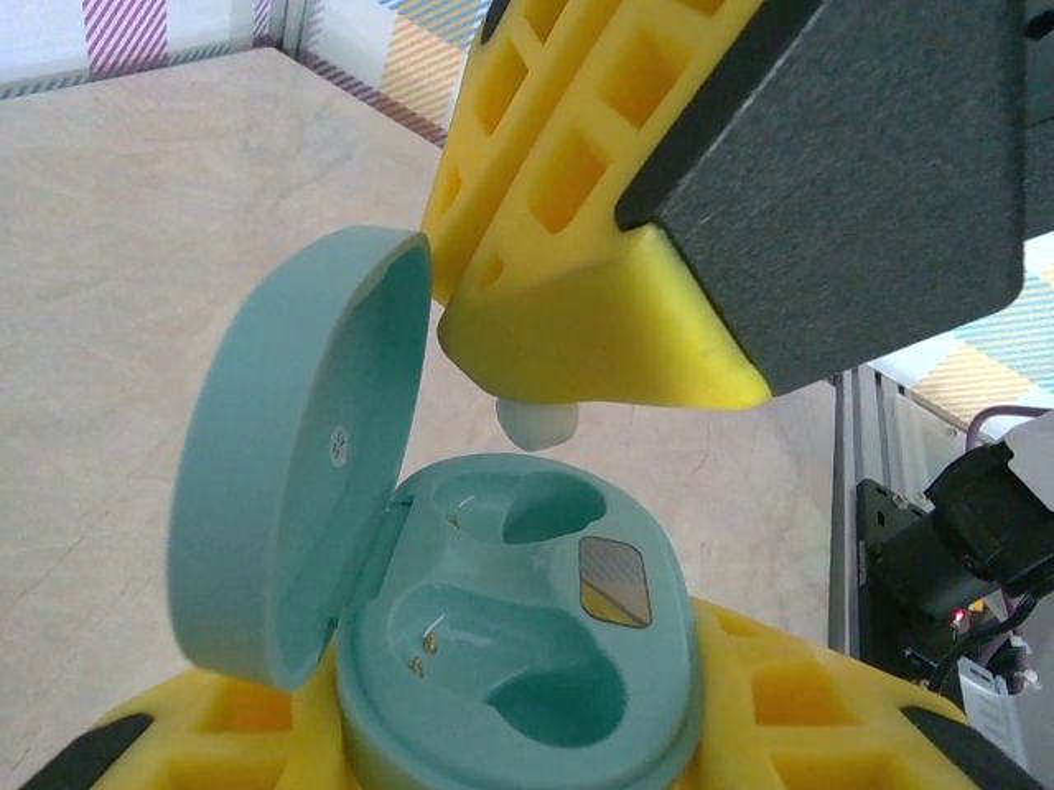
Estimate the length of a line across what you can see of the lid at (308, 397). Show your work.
Real size ≈ 4.4 cm
Endpoints: (233, 673), (355, 227)
Size in the image = √((355 - 233)² + (673 - 227)²) = 462 px
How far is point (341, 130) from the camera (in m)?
0.637
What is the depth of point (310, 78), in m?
0.691
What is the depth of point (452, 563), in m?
0.077
